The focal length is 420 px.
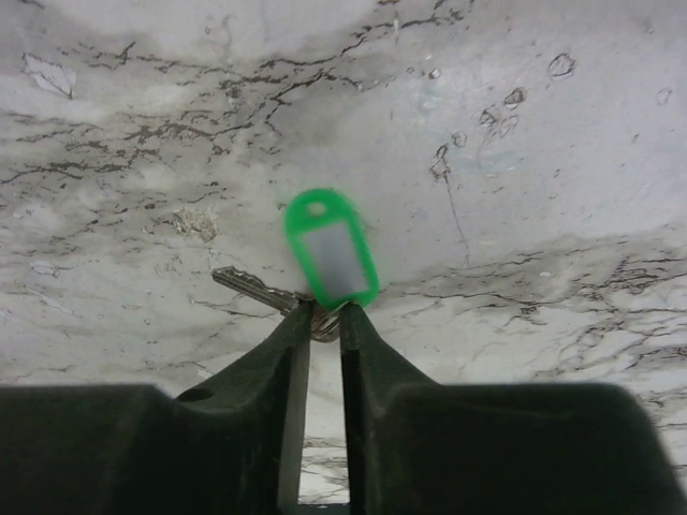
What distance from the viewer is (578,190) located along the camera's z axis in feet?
0.396

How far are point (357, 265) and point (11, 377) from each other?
6.46 inches

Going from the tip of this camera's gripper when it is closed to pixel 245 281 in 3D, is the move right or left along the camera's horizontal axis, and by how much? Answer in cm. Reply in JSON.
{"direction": "left", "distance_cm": 2.7}

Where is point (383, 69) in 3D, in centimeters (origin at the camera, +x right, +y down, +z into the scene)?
(0.9, -4.5, 9.9)

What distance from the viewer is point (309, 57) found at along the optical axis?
9.7 cm

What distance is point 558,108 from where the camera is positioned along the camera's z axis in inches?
4.14

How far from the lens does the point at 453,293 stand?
0.148 meters

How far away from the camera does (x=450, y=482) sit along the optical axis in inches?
1.17

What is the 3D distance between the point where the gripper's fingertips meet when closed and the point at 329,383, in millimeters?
50

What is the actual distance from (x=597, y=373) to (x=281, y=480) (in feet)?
0.530

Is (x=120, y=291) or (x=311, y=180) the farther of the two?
(x=120, y=291)

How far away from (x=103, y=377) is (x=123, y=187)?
10.4 cm

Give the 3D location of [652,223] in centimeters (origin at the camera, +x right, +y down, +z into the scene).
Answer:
(9.4, -1.1, 12.8)

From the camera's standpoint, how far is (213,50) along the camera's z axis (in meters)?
0.096

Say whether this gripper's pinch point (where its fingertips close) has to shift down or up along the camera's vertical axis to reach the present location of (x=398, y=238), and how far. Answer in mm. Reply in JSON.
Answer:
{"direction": "up", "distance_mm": 25}

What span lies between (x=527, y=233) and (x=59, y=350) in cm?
18.2

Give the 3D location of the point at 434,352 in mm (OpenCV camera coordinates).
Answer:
(36, 37, 170)

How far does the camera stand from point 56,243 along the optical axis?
5.22 inches

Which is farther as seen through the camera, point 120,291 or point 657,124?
point 120,291

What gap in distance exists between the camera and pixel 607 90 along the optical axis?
102 millimetres

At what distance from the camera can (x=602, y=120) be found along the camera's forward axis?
10.7 centimetres

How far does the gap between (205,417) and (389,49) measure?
3.42 inches

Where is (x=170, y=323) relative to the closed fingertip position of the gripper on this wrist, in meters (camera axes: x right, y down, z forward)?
(-0.059, 0.006, 0.009)

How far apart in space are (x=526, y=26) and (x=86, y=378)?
20.5 centimetres
